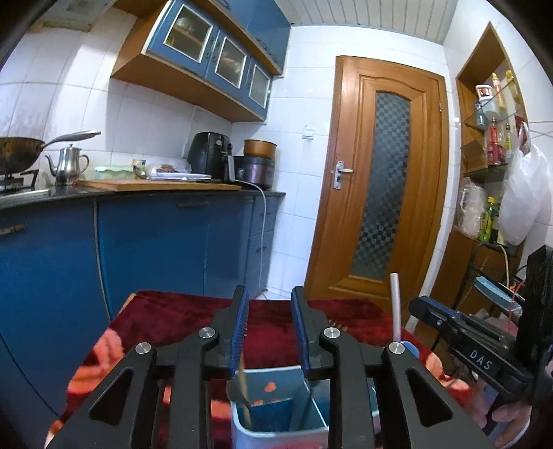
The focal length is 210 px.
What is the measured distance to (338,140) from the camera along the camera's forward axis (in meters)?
1.212

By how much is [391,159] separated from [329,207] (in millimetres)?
532

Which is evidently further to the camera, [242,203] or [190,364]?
[242,203]

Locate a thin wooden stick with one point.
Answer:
(244,390)

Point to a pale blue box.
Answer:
[238,425]

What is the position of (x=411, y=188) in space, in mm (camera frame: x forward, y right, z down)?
(1141, 904, -310)

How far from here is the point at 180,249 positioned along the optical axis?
0.723 metres

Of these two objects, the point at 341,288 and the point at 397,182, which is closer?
the point at 397,182

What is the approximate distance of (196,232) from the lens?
2.582ft

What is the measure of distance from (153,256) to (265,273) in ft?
3.530

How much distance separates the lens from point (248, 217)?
3.790 feet

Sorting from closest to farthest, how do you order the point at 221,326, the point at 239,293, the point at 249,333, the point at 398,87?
the point at 221,326 → the point at 239,293 → the point at 249,333 → the point at 398,87

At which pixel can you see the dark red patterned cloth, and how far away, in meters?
(180, 317), 0.328 meters

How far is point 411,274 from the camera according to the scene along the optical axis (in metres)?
1.228

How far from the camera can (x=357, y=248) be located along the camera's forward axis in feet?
4.347

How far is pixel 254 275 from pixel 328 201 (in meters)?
0.684

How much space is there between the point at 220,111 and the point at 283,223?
0.943 m

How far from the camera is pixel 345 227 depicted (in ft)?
4.306

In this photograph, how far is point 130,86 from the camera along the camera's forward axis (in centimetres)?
69.7

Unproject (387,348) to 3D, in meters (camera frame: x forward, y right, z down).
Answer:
(0.062, 0.042, 0.041)
